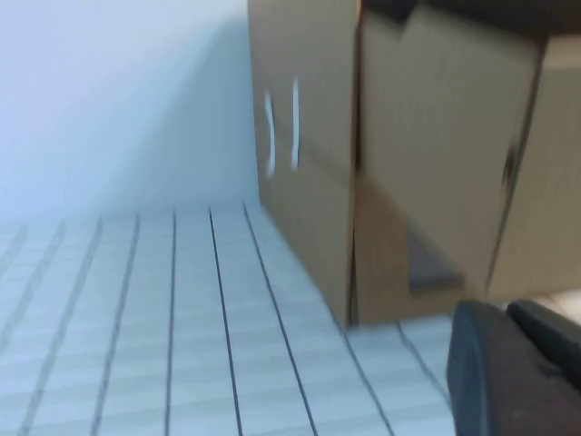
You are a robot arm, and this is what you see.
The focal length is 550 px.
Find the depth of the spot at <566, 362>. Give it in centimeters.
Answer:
8.9
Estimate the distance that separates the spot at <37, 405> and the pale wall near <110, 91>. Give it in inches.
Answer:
15.9
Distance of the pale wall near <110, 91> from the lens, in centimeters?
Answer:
67.1
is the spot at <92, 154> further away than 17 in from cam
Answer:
yes
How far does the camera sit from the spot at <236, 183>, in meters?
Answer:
0.757
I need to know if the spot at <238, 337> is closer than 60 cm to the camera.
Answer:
yes
